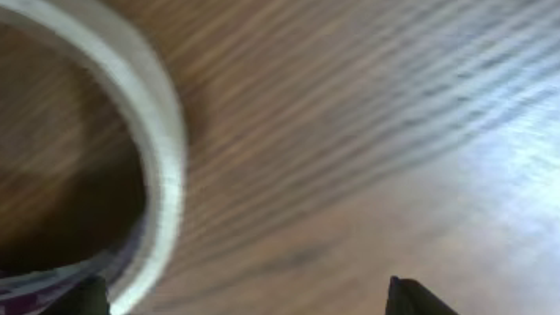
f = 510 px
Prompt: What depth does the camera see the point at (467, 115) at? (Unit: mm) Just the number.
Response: 139

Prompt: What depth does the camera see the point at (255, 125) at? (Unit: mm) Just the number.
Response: 132

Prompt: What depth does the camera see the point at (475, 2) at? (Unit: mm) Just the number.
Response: 126

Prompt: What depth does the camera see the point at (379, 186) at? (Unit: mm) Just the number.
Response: 145

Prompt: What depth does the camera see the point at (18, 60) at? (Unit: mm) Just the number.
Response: 117

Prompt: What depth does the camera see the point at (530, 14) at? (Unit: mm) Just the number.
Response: 130

